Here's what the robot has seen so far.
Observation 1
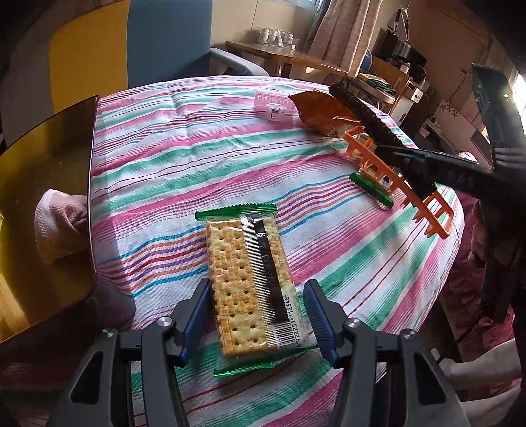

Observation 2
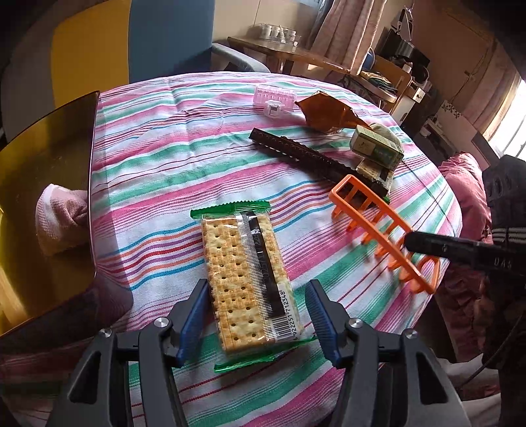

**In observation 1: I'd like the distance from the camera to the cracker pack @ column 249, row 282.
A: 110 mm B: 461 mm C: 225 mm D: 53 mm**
A

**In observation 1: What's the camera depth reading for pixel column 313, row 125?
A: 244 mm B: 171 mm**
A

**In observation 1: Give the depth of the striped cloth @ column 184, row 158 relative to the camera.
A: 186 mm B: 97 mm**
A

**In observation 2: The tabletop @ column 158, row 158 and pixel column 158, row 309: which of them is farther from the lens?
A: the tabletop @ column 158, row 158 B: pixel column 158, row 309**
A

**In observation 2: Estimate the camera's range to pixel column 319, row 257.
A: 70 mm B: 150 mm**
B

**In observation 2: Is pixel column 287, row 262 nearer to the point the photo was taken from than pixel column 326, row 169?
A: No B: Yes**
B

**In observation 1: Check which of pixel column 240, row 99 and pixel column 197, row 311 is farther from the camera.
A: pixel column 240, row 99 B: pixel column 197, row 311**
A

